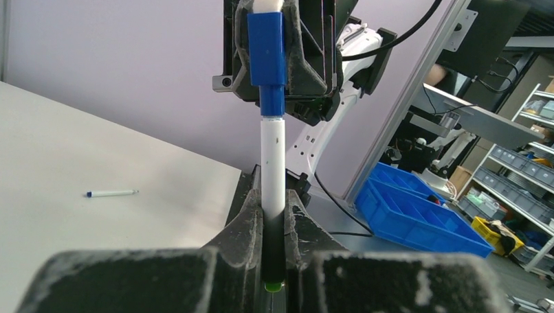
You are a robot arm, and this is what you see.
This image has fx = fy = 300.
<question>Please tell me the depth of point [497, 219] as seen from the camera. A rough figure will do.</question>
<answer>Maybe 397 cm.</answer>
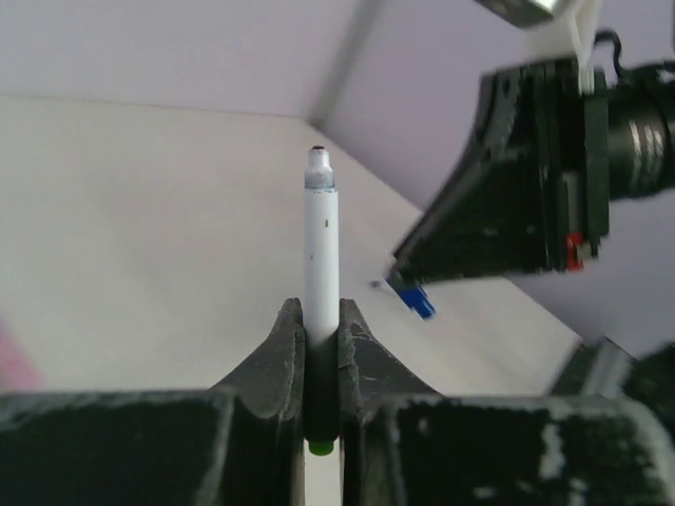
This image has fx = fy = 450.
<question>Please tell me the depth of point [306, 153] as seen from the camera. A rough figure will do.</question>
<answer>Maybe 86 cm.</answer>
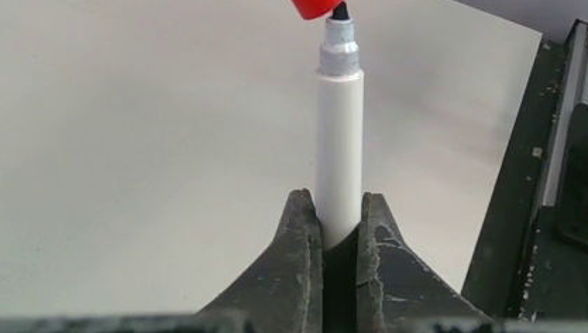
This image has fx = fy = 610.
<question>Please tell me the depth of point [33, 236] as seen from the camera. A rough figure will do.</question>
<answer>Maybe 40 cm.</answer>
